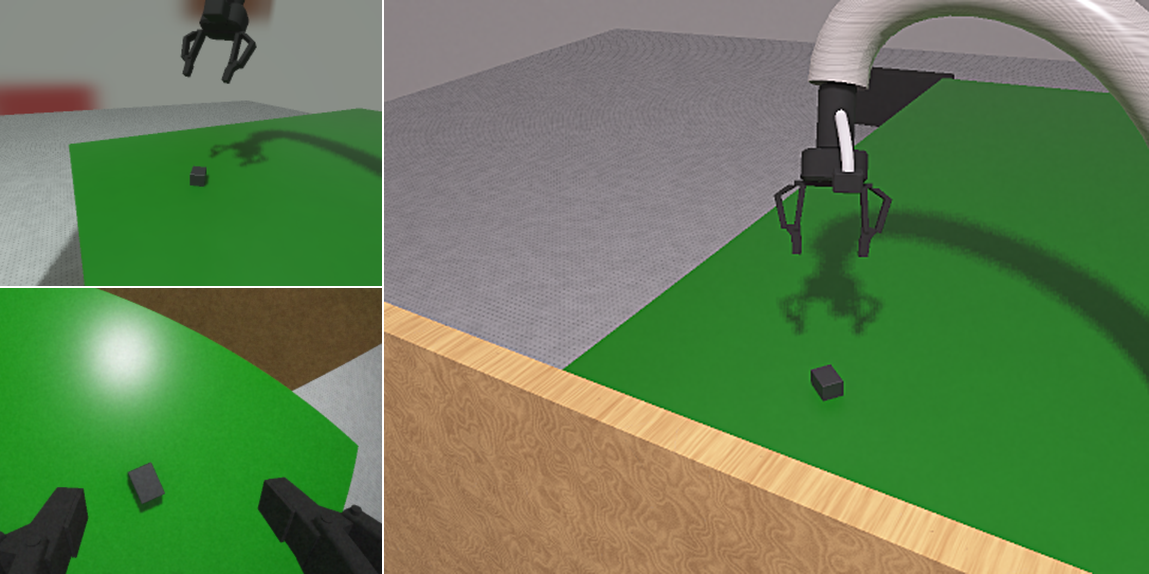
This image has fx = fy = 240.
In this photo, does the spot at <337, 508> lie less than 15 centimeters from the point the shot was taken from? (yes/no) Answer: no
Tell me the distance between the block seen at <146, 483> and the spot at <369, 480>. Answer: 174.3 centimeters
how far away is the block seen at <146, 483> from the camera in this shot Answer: 27.0 centimeters
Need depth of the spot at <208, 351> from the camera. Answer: 35.2 centimeters
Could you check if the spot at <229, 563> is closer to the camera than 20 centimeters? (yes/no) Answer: no
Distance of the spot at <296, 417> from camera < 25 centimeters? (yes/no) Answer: no
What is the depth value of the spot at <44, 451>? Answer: 26.4 centimeters
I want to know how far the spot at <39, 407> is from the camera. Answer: 27.0 centimeters
